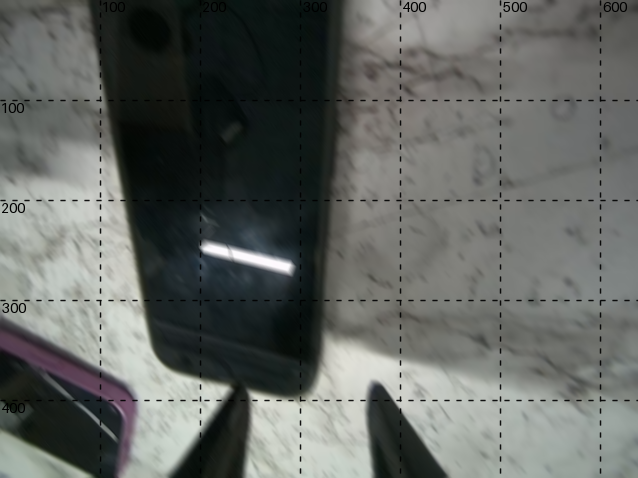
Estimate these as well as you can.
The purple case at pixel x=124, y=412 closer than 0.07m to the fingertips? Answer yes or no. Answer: No.
